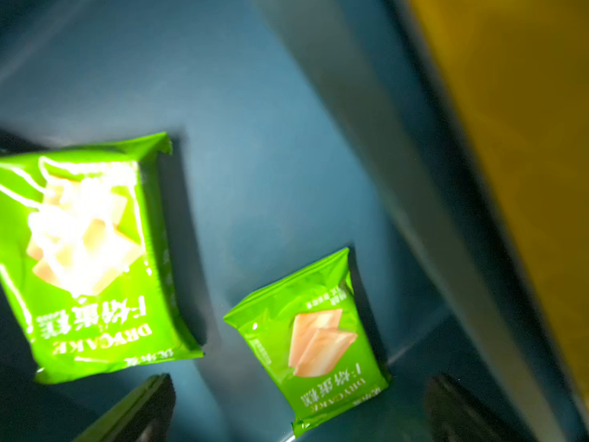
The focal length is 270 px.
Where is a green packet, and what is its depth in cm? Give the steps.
Location: (65, 208)
Edges: (57, 149), (91, 374)
Size in the image = √((91 − 57)² + (374 − 149)²) = 228 px
Actual size ≈ 10.0 cm
Distance = focal length × actual size ÷ size in the image = 270 × 10.0 ÷ 228 = 11.8 cm
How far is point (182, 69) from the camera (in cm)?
12.4
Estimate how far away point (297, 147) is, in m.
0.136
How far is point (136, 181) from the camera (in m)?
0.112
